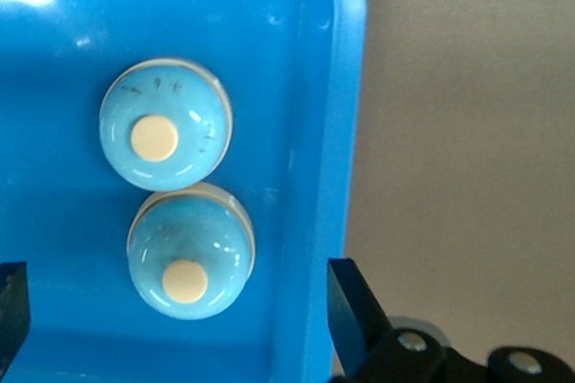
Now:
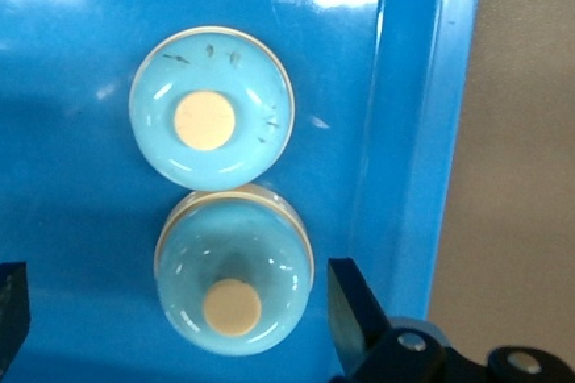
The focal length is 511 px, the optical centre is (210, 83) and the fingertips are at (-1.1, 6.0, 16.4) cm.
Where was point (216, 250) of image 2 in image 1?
[172, 237]
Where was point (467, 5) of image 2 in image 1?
[357, 33]
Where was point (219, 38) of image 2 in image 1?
[165, 71]
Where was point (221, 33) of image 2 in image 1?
[168, 65]
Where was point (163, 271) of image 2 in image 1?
[133, 256]
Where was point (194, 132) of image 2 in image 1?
[146, 148]
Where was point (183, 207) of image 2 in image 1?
[147, 204]
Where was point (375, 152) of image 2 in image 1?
[298, 148]
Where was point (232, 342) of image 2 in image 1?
[189, 309]
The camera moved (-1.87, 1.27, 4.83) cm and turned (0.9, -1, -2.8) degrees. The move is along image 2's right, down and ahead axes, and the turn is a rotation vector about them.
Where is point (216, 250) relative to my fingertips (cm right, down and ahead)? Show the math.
Same point in image 1: (172, 237)
Lens distortion: small
Corrected for the turn = (172, 237) rotated by (-0.9, 1, 2.8) degrees = (173, 244)
Disparity in x = 173 - 216 = -43 px
Pixels from centre = 173 - 210 = -37 px
Depth = (focal length × move right - pixels from centre × move ahead) / disparity = (511 × (-1.87) - (-37) × 4.83) / (-43) = (-955.57 - (-178.71)) / (-43) = -776.86 / (-43) = 18.1 cm
Right of the camera = (x - centre x) × depth / focal length = (216 - 210) × 18.1 / 511 = 0.2 cm
Down from the camera = (y - centre y) × depth / focal length = (250 - 83) × 18.1 / 511 = 5.9 cm
From the fingertips = (right, down, depth) - fingertips = (0.2, 5.9, 18.1) - (-1.1, 6.0, 16.4) = (1.3, -0.1, 1.7) cm
If I closed now, would that point be between the fingertips? no
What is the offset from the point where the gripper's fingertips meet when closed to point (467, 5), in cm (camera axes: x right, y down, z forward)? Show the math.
Same point in image 1: (357, 33)
Lens distortion: small
Corrected for the turn = (357, 33) rotated by (-0.9, 1, 2.8) degrees = (369, 48)
Disparity in x = 369 - 467 = -98 px
Pixels from centre = 369 - 210 = 159 px
Depth = (focal length × move right - pixels from centre × move ahead) / disparity = (511 × (-1.87) - 159 × 4.83) / (-98) = (-955.57 - 767.97) / (-98) = -1723.54 / (-98) = 17.6 cm
Right of the camera = (x - centre x) × depth / focal length = (467 - 210) × 17.6 / 511 = 8.9 cm
Down from the camera = (y - centre y) × depth / focal length = (5 - 83) × 17.6 / 511 = -2.7 cm
From the fingertips = (right, down, depth) - fingertips = (8.9, -2.7, 17.6) - (-1.1, 6.0, 16.4) = (10.0, -8.7, 1.2) cm
If I closed now, would that point be between the fingertips? no
